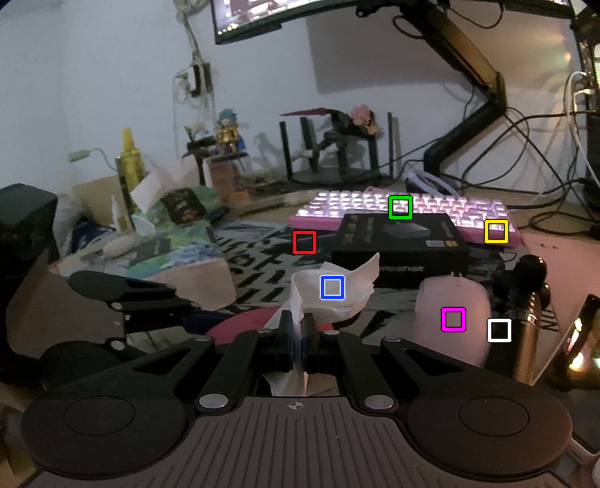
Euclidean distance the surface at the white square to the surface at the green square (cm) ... 25
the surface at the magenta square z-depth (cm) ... 15
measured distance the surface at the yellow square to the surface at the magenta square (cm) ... 20
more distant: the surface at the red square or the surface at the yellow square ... surface at the red square
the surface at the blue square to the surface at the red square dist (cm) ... 21
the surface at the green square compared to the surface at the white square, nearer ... surface at the white square
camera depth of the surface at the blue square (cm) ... 16
